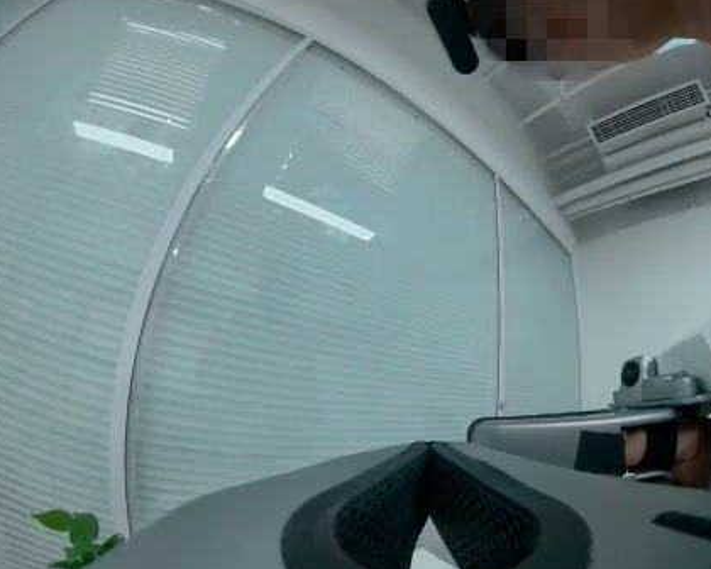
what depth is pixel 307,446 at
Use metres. Roughly 0.520 m.
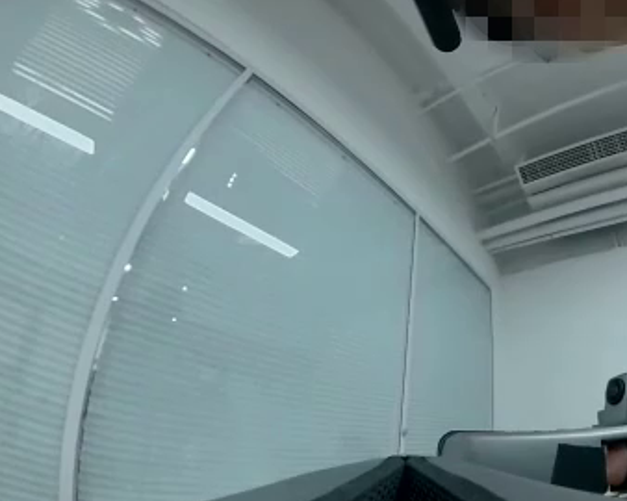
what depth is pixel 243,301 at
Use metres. Roughly 0.834 m.
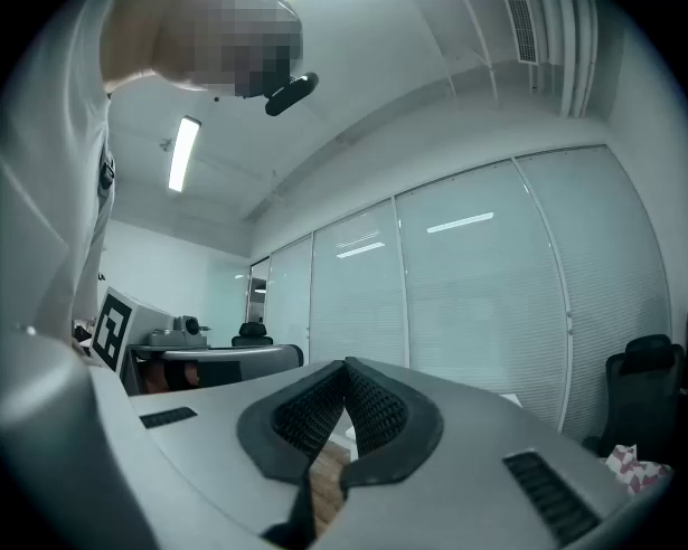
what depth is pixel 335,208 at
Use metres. Roughly 1.864 m.
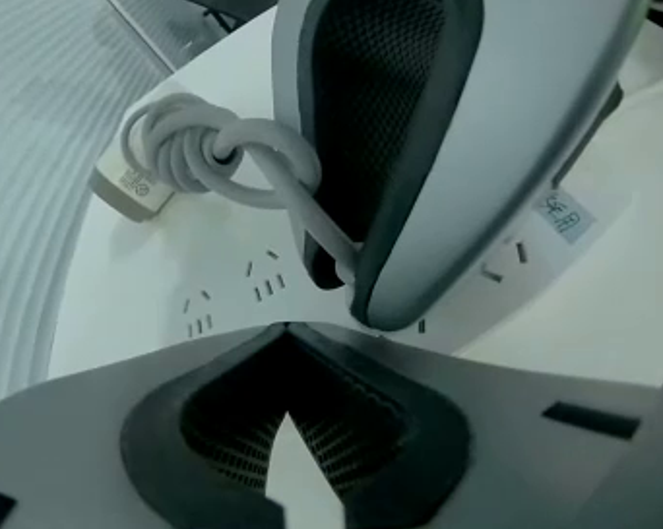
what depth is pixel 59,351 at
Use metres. Roughly 0.222 m.
